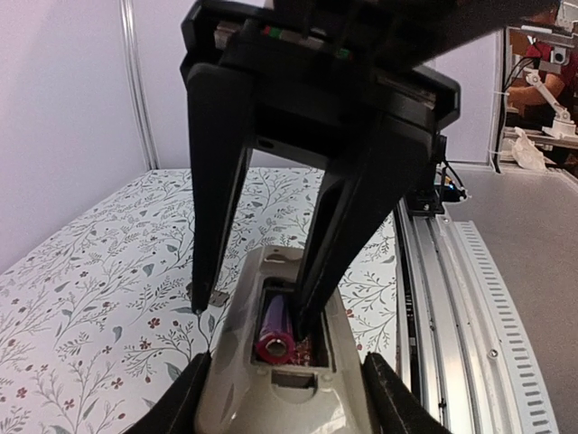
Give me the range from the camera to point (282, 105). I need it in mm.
96 mm
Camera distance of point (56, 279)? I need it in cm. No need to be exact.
41 cm
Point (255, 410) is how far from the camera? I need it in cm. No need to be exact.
6 cm
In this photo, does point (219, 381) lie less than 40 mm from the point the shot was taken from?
no
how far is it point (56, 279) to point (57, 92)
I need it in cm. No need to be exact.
46 cm
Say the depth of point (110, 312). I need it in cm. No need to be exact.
35 cm
